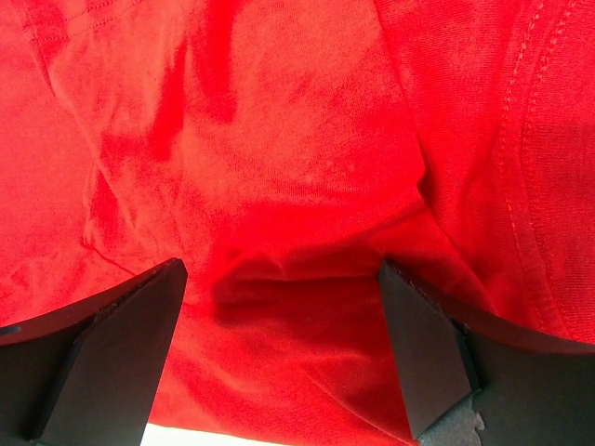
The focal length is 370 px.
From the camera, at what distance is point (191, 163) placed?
0.557 feet

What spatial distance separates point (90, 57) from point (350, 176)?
0.454ft

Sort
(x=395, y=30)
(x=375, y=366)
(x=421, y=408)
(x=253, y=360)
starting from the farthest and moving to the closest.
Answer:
(x=253, y=360)
(x=375, y=366)
(x=395, y=30)
(x=421, y=408)

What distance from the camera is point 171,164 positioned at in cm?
17.3

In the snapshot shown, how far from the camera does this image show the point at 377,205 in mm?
140

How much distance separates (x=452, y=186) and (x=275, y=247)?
0.250 feet

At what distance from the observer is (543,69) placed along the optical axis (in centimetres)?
11.1

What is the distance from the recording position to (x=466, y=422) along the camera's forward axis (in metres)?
0.077

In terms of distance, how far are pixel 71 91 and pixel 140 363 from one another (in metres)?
0.142

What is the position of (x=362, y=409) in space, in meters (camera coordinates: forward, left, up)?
(0.157, -0.027, -0.079)

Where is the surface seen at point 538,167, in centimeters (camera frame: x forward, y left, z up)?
(11.8, -7.8, 1.9)

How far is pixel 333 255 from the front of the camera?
0.153 m

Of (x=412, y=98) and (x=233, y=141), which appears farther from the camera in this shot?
(x=233, y=141)

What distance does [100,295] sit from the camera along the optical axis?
0.103 metres

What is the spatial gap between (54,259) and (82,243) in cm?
3.0

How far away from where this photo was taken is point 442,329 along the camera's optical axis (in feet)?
0.292

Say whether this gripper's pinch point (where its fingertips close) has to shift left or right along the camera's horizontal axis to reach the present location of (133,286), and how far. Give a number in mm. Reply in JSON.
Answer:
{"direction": "left", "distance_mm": 43}

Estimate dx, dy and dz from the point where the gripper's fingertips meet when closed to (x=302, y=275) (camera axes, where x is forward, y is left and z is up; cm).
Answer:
(1.1, -0.8, -0.5)

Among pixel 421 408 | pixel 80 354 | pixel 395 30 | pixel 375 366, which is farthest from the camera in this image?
pixel 375 366

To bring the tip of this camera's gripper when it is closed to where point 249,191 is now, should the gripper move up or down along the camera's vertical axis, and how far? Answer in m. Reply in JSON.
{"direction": "up", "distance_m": 0.032}

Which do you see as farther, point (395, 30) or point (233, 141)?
point (233, 141)

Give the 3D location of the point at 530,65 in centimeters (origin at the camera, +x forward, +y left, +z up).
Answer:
(11.2, -7.1, 5.0)

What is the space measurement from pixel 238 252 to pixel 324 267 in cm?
4.3

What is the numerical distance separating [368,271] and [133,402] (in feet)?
0.308

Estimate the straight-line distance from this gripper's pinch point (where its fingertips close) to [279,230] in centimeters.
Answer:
1.8

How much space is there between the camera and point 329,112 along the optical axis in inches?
5.49

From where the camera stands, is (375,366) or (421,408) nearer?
(421,408)
